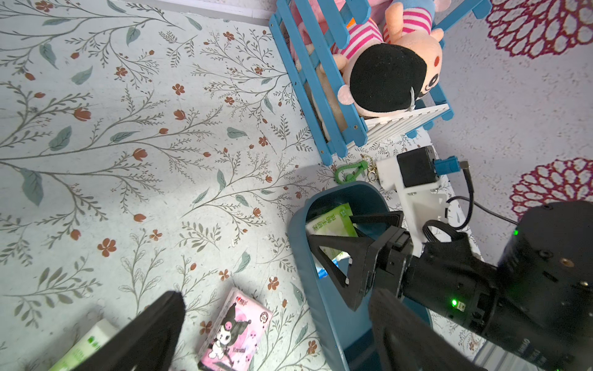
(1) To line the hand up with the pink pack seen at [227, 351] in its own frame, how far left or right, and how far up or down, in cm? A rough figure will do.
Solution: left 6 centimeters; down 16 centimeters
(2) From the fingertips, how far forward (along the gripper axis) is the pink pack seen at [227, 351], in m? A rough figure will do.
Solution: 0.06 meters
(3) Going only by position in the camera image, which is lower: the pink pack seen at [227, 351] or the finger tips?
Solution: the pink pack seen at [227, 351]
